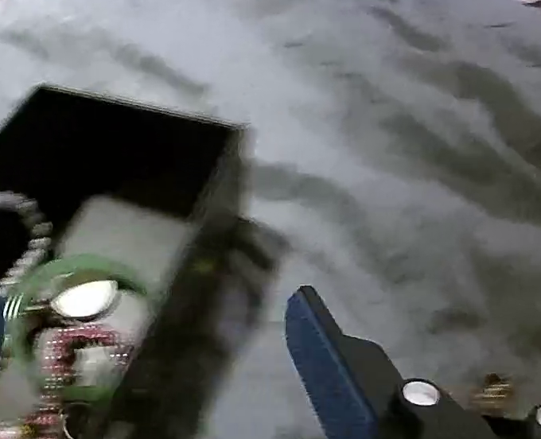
Question: Depth reading at the spot at <109, 211>? No need to be exact.
Answer: approximately 27 cm

Question: I'd like to know which is nearer the camera: the spot at <458, 145> or the spot at <149, 394>.
Answer: the spot at <149, 394>

Question: is the spot at <344, 29> more distant from the lens than the spot at <455, 142>
Return a boolean.
Answer: true

Question: i need the depth for the spot at <337, 390>
No need to be exact.
Answer: approximately 9 cm

